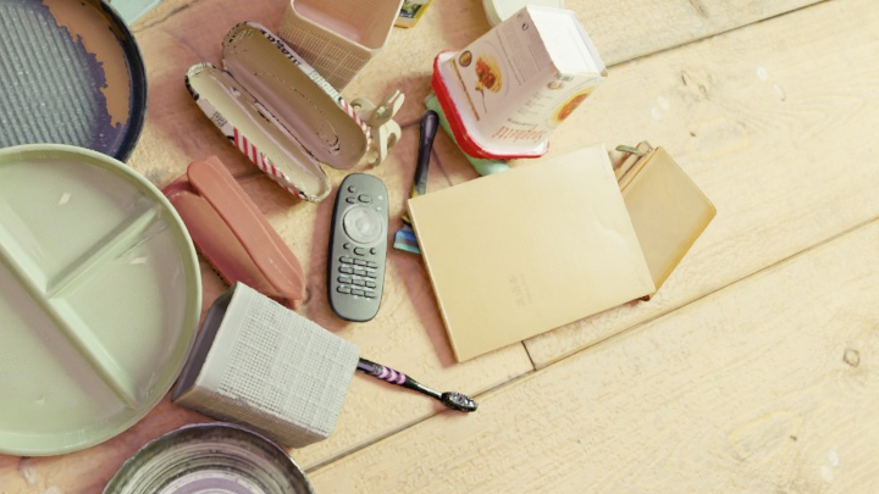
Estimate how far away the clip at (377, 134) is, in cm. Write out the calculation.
Opposite edges: (369, 100), (369, 169)
Real span parallel to the image plane ≈ 6.1 cm
Span in the image = 169 - 100 = 69 px
Focal length ≈ 1120 px
Depth = focal length · real span / span in the image = 1120 · 6.1 / 69 = 99.0 cm
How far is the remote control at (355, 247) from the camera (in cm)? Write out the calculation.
Opposite edges: (361, 172), (353, 322)
Real span parallel to the image plane ≈ 13.1 cm
Span in the image = √((361 - 353)² + (322 - 172)²) = 150 px
Depth = focal length · real span / span in the image = 1120 · 13.1 / 150 = 97.8 cm
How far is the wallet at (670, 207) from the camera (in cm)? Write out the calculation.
Opposite edges: (619, 146), (666, 280)
Real span parallel to the image plane ≈ 13.8 cm
Span in the image = √((666 - 619)² + (280 - 146)²) = 142 px
Depth = focal length · real span / span in the image = 1120 · 13.8 / 142 = 108.8 cm
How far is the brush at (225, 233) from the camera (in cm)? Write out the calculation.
Opposite edges: (187, 166), (297, 309)
Real span parallel to the image plane ≈ 14.8 cm
Span in the image = √((297 - 187)² + (309 - 166)²) = 180 px
Depth = focal length · real span / span in the image = 1120 · 14.8 / 180 = 92.1 cm
